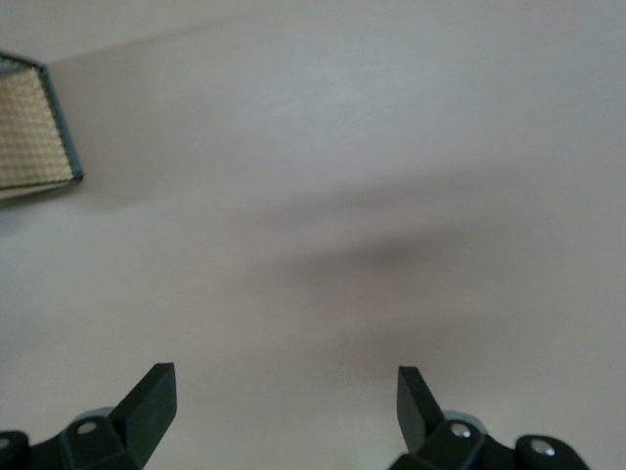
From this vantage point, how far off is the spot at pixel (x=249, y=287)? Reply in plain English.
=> Roughly 21.9 inches from the viewpoint.
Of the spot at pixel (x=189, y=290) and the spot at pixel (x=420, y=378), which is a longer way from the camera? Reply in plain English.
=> The spot at pixel (x=189, y=290) lies farther out.
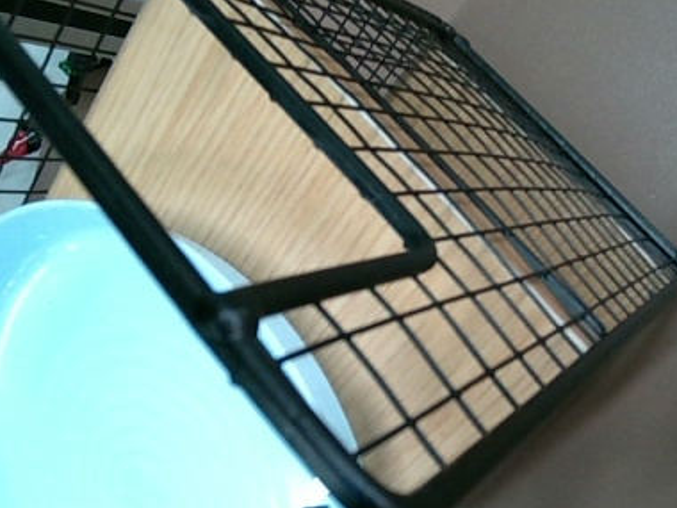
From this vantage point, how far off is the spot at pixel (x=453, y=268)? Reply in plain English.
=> Roughly 5.2 inches from the viewpoint.
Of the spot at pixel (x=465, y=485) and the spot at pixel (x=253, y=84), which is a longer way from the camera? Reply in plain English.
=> The spot at pixel (x=253, y=84) lies farther out.
